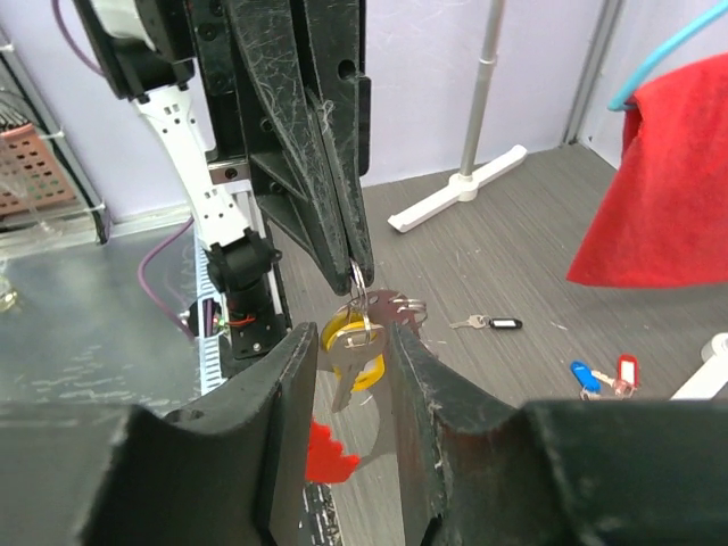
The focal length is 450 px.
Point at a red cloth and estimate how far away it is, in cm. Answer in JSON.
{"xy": [658, 232], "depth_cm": 47.5}
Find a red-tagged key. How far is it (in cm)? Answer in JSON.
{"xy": [628, 366], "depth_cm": 58.3}
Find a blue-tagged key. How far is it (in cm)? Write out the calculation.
Pixel: (589, 383)
Edge pixels: (574, 362), (596, 392)
Apparent size = sqrt((596 - 574)**2 + (392 - 362)**2) = 37 px
Physical size ~ 4.5 cm
Distance = focal length * physical size / apparent size = 450 * 4.5 / 37 = 54.7 cm
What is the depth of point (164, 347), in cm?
65.2
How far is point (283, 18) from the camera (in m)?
0.154
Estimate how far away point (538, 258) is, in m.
0.740
